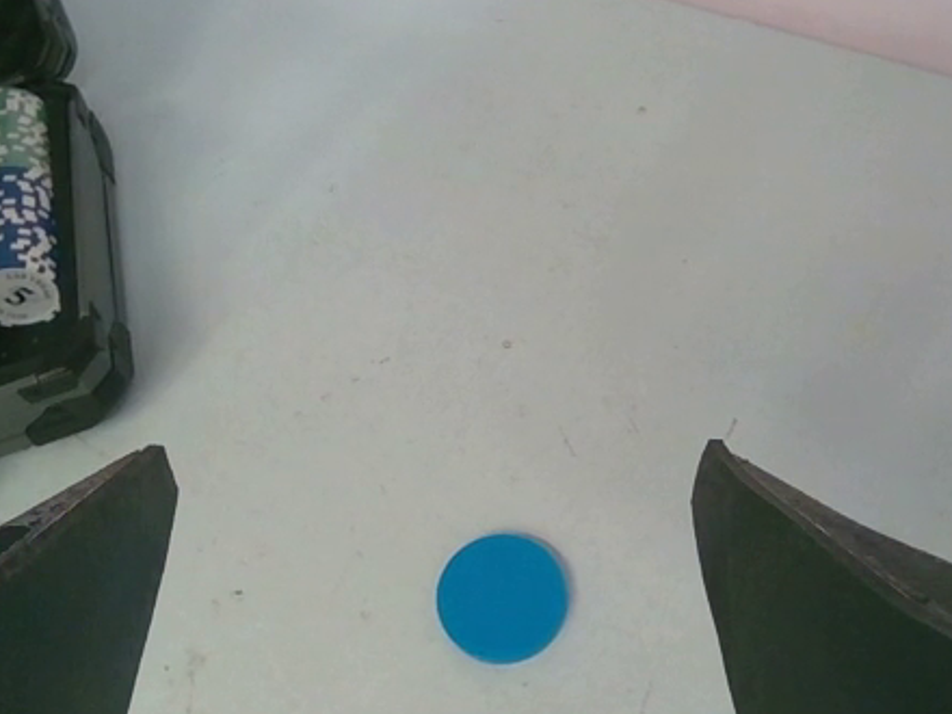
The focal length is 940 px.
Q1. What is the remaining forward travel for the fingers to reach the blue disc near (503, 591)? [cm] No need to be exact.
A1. approx. 8 centimetres

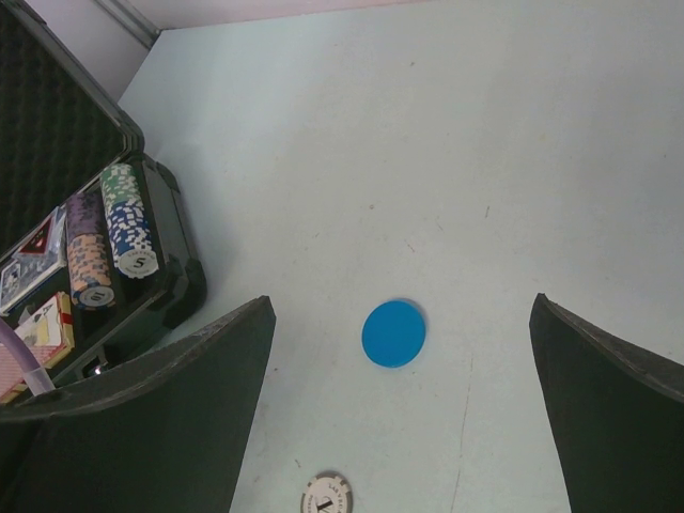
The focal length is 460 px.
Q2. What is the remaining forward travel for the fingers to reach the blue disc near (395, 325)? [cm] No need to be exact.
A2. approx. 10 centimetres

